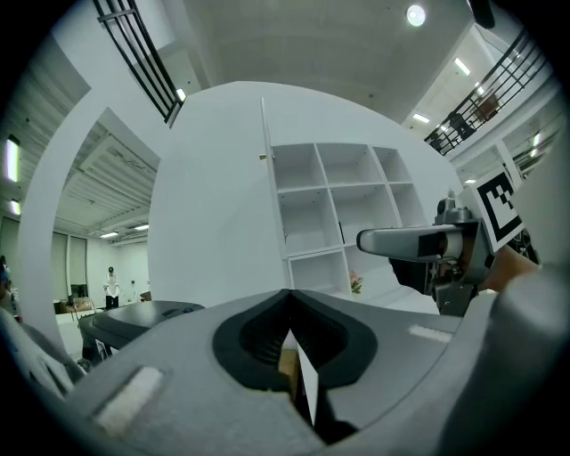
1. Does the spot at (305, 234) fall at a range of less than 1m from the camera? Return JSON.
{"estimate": true}
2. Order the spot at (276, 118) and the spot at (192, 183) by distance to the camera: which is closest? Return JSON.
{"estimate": "spot at (192, 183)"}
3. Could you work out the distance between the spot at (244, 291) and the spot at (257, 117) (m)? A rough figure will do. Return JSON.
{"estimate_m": 1.50}
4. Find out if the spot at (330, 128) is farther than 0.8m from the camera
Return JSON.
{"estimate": true}
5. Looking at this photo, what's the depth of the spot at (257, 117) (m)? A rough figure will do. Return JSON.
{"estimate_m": 1.07}
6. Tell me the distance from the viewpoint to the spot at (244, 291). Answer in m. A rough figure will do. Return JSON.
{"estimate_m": 0.78}
